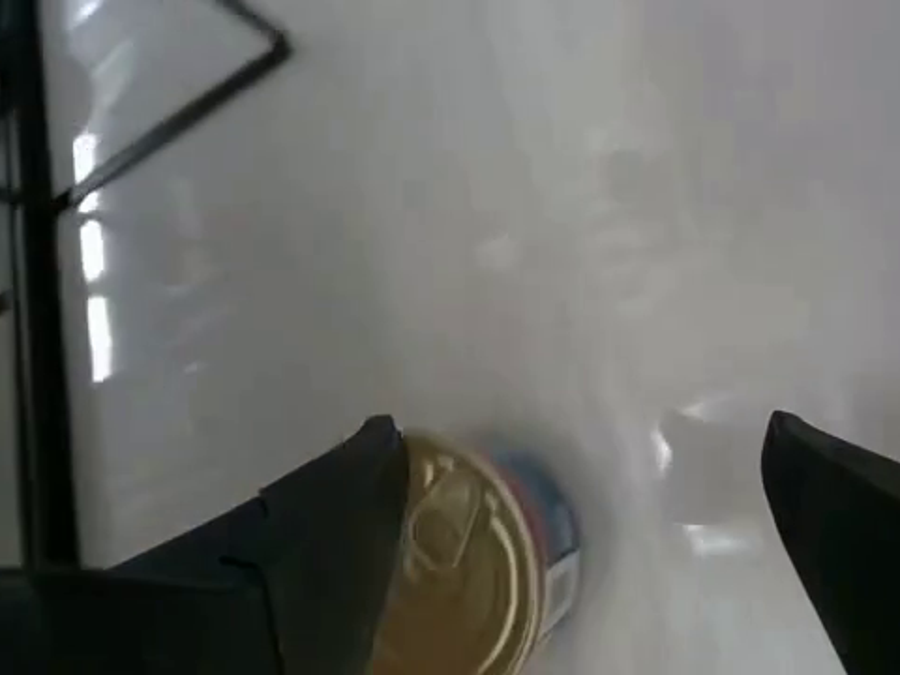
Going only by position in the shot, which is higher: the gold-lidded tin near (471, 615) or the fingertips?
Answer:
In the shot, the fingertips appear higher than the gold-lidded tin near (471, 615).
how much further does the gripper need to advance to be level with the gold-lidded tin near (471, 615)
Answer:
For the fingertips to be even with the gold-lidded tin, the arm must advance 1.7 in.
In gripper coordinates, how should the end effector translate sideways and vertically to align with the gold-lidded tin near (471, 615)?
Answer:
To center the gold-lidded tin near (471, 615) on the tool axis, the gripper moves 1.1 in left and 3.1 in down.
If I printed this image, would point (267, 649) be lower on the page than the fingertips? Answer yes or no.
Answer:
Yes.
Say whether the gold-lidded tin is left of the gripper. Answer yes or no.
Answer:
yes
